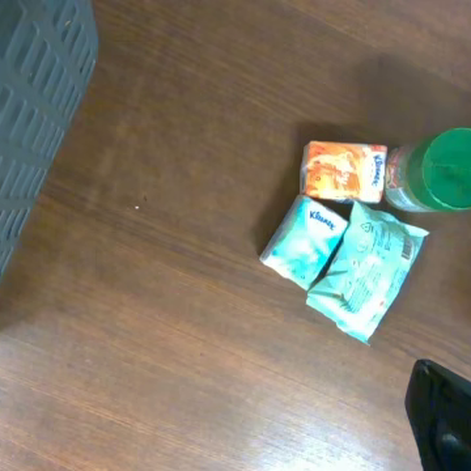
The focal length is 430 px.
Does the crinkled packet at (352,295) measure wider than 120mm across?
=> no
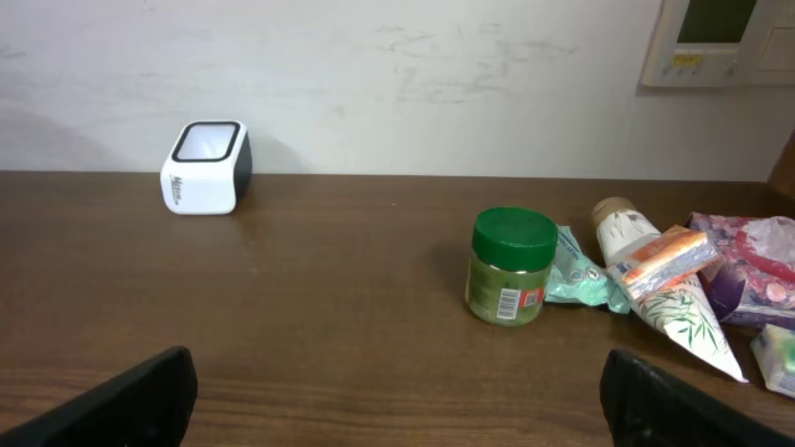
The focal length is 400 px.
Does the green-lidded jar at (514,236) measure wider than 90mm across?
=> no
